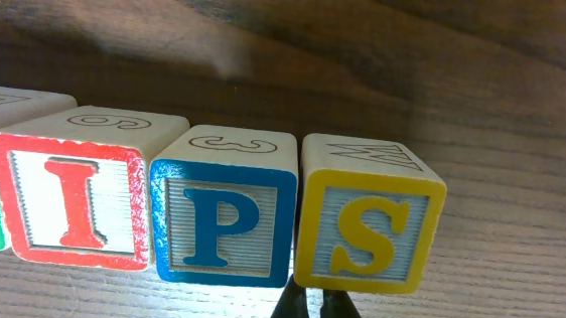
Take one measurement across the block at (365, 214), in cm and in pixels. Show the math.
Actual size ≈ 2.9 cm
Endpoints: (302, 209), (437, 220)
Size in the image = √((437 − 302)² + (220 − 209)²) = 135 px
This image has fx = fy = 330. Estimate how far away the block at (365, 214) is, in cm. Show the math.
Depth = focal length × actual size ÷ size in the image = 330 × 2.9 ÷ 135 = 7.1 cm
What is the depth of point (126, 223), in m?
0.07
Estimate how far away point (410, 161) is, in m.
0.08
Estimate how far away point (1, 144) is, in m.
0.06
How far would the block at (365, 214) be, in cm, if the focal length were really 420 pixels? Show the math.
Depth = focal length × actual size ÷ size in the image = 420 × 2.9 ÷ 135 = 9.0 cm
